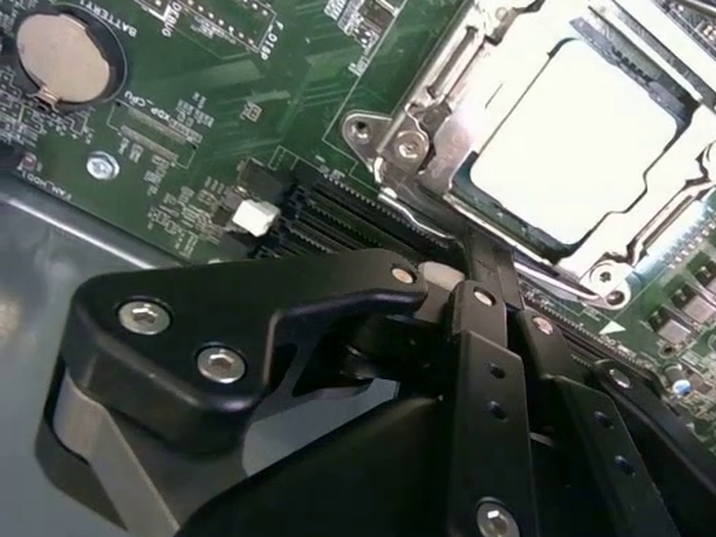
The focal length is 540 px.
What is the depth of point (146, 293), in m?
0.076
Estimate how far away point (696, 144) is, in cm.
14.3
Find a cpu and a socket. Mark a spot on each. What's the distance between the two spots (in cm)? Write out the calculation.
Cpu: at (576, 134), depth ≈ 13.9 cm
Socket: at (412, 140), depth ≈ 14.1 cm
Difference across the image ≈ 4.2 cm
Depth difference = 14.1 - 13.9 = 0.2 cm
Total distance = √(difference across the image² + depth difference²) = √(4.2² + 0.2²) = 4.2 cm
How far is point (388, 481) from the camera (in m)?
0.071
